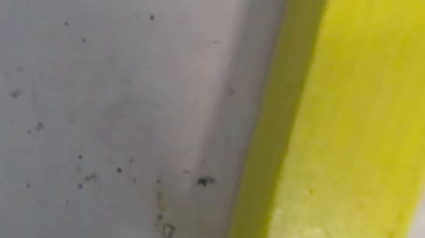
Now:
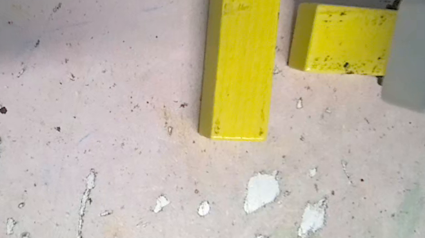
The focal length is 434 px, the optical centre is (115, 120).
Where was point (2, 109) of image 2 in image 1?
out of view
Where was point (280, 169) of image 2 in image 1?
out of view
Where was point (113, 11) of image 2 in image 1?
out of view
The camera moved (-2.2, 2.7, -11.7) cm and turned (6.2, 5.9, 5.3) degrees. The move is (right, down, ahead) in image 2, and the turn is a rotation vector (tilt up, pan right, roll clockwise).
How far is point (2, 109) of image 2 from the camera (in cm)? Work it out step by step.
Same point in image 1: out of view, so can't triangulate
Depth ≈ 18.9 cm
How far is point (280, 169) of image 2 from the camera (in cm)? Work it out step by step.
Same point in image 1: out of view, so can't triangulate
Depth ≈ 22.2 cm
